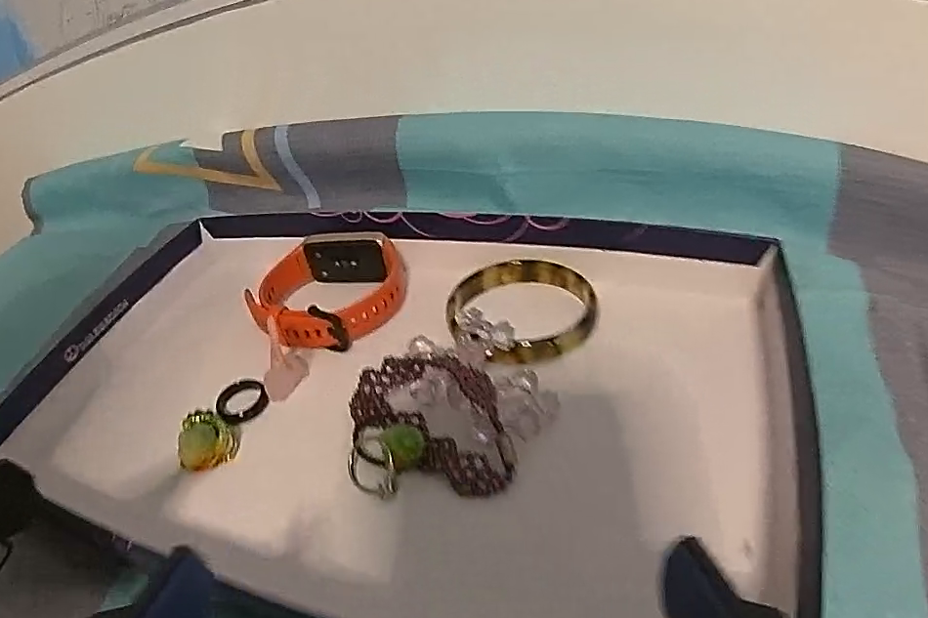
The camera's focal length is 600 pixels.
Operator: In this photo, which way must the small green bead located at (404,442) travel vertically to reach the orange watch: up or down?
Robot: up
Operator: Does the orange watch measure under 200 millimetres across?
Robot: yep
